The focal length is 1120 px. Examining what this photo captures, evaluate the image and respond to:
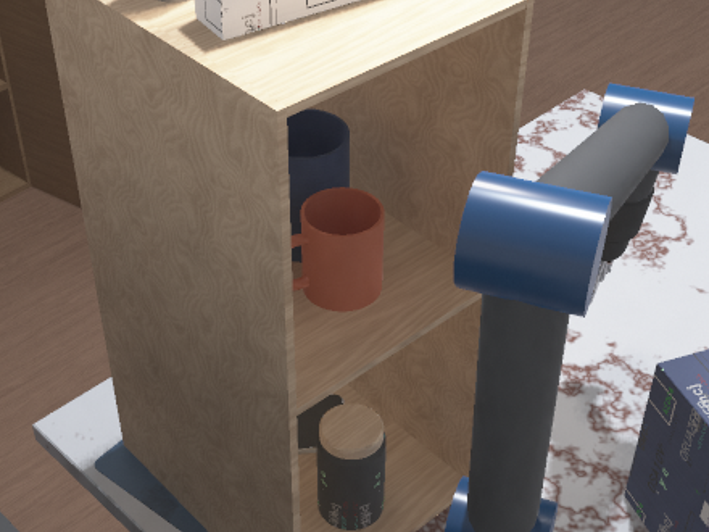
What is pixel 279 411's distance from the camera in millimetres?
884

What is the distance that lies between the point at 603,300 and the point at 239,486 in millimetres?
598

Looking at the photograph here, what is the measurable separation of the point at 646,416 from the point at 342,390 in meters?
0.349

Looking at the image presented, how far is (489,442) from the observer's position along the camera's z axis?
2.551ft

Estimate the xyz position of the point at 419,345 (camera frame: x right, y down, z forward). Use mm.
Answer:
(66, 81, 1134)

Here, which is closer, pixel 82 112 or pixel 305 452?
pixel 82 112

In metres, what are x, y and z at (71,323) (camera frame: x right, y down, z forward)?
(-0.576, 0.117, 2.276)

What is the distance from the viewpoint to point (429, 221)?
3.385 ft

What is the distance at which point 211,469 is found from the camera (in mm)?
1050

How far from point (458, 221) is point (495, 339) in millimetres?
311

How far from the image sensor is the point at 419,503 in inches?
45.35

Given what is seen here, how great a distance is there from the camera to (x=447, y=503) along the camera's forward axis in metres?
1.154

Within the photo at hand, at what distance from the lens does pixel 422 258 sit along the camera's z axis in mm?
1024

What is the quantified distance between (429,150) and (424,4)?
0.194 m

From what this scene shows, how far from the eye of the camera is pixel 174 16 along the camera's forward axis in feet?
2.616

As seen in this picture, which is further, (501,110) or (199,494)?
(199,494)
